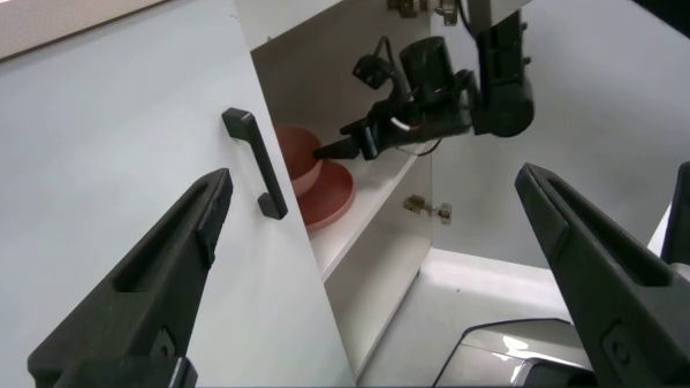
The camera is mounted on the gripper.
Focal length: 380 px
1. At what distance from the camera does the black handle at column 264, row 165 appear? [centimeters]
Close to 30.2 cm.
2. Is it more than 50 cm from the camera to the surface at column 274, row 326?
No
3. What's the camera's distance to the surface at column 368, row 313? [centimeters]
It's about 74.4 cm away.
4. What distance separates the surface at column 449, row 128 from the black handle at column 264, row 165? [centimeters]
I'd say 27.1 cm.
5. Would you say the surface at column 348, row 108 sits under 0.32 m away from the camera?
No
